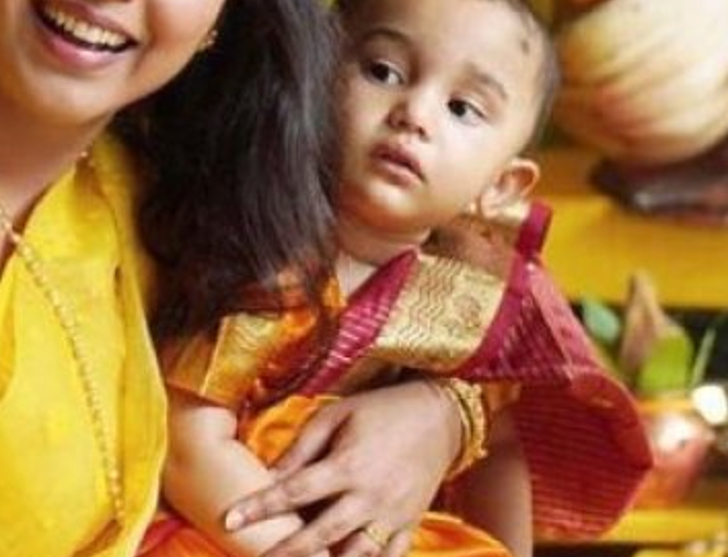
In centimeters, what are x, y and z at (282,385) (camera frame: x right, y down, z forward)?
(-6, 8, 164)

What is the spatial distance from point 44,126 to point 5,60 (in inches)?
2.8

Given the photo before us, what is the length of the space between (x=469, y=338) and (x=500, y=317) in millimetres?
30

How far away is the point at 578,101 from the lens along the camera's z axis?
3.13 meters

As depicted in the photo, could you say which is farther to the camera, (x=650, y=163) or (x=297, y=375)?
(x=650, y=163)

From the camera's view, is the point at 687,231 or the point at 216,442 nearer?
the point at 216,442

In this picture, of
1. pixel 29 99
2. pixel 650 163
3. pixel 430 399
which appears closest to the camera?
pixel 29 99

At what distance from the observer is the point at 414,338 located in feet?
5.48

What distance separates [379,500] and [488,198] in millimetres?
297

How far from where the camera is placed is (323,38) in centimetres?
159

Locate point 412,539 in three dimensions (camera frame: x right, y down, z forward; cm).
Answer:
(4, 19, 166)

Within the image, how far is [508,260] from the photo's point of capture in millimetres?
1742

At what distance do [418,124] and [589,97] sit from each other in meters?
1.51

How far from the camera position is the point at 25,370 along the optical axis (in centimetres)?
146

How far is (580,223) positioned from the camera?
326 centimetres

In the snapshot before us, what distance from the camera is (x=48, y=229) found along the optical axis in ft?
4.97

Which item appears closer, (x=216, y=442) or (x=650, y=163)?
(x=216, y=442)

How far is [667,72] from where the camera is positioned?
3064mm

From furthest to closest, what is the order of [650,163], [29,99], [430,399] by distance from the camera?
[650,163] → [430,399] → [29,99]

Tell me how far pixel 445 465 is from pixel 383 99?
275 mm

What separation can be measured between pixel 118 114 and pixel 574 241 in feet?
5.52

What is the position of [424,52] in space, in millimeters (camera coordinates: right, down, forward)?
(44, -165, 1664)

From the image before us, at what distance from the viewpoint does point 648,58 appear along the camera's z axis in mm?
3060
